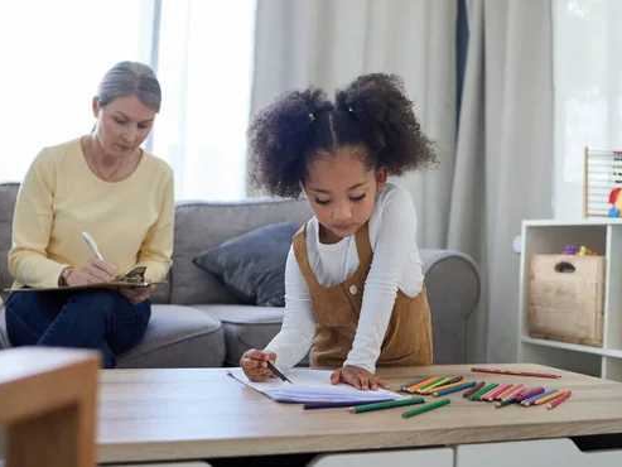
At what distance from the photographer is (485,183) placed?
3.40m

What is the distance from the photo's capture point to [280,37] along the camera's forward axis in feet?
10.5

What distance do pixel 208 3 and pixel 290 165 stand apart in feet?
5.94

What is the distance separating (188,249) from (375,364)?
1.35 m

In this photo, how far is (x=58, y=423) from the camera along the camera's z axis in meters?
0.36

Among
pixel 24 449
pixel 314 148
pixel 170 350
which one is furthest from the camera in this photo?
pixel 170 350

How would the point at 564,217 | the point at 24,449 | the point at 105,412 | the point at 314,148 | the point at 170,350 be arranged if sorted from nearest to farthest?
the point at 24,449 → the point at 105,412 → the point at 314,148 → the point at 170,350 → the point at 564,217

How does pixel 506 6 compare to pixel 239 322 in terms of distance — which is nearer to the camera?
pixel 239 322

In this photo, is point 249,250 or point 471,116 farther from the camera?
point 471,116

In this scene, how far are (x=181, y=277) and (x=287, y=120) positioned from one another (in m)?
1.31

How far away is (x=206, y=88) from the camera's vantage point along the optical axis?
10.1ft

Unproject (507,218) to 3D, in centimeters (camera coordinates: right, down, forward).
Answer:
(80, -6, 318)

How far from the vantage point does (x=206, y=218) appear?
9.14 ft

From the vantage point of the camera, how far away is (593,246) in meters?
2.89

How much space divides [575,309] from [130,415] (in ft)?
6.33

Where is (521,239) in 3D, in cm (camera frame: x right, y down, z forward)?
(80, 2, 294)

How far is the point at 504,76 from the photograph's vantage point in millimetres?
3322

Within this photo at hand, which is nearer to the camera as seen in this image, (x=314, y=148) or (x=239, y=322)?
(x=314, y=148)

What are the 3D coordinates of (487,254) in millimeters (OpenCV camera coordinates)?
(757, 89, 3334)

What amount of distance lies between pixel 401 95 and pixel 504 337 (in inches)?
74.2

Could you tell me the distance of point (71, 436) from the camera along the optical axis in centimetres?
36

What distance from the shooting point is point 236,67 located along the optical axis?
10.3ft

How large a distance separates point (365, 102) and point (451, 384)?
21.6 inches
